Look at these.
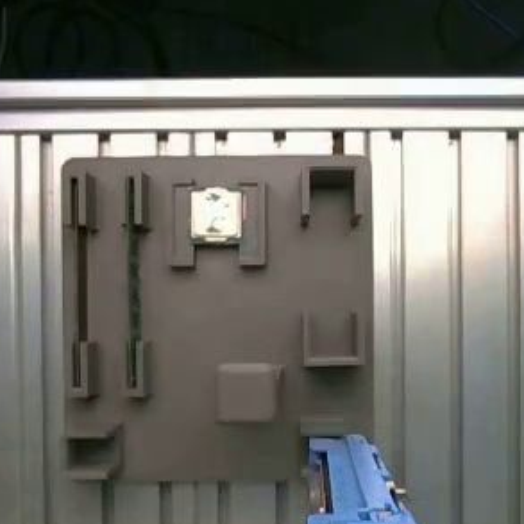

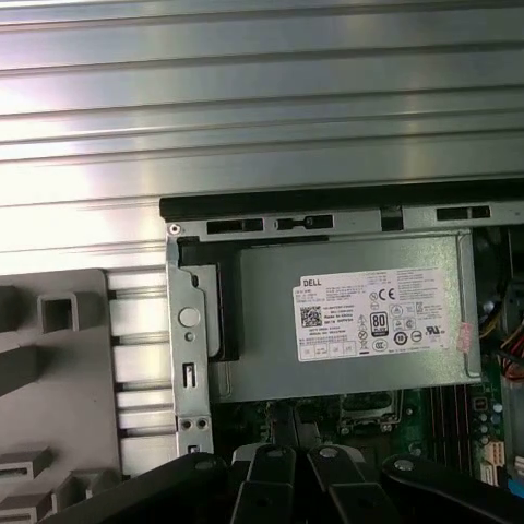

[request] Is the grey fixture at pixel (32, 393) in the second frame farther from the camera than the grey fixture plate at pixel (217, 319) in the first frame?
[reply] no
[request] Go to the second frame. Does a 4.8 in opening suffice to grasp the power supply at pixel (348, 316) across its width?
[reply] yes
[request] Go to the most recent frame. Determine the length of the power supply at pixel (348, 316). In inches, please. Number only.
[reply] 4.7
